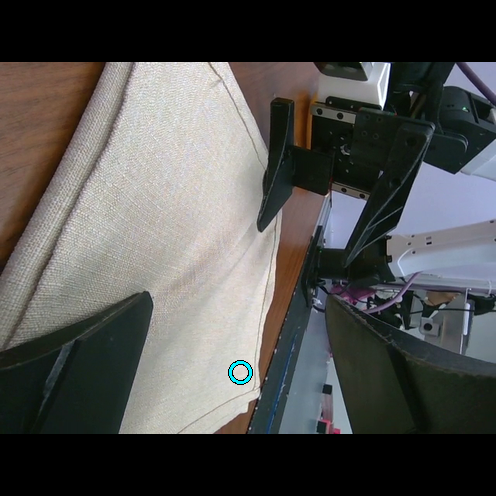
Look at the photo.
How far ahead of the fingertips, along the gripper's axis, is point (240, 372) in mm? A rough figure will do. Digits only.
20
